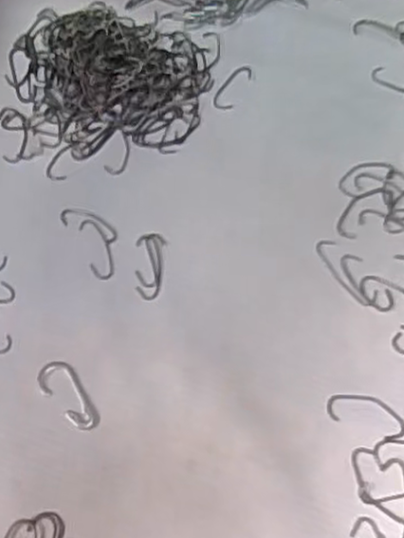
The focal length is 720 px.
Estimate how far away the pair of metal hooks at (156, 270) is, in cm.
37.4
